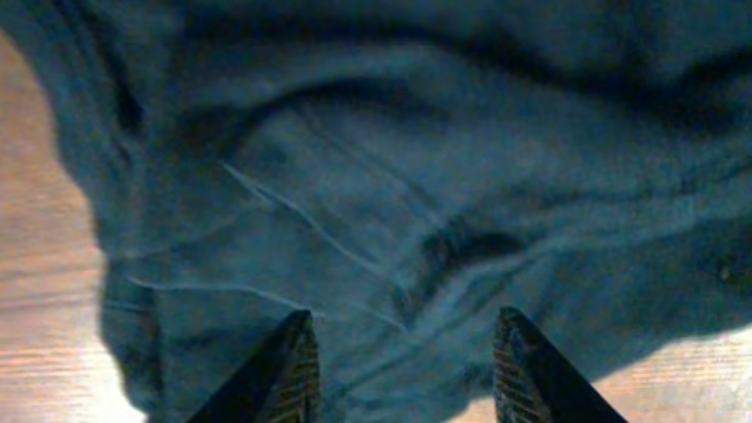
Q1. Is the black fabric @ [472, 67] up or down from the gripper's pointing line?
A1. Go up.

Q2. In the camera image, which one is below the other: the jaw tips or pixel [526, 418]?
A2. Pixel [526, 418] appears below the jaw tips in the camera image.

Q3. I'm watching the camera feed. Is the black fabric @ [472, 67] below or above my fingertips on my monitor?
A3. The black fabric @ [472, 67] appears above the fingertips in the image.

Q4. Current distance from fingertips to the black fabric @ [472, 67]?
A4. 7.5 cm, roughly.

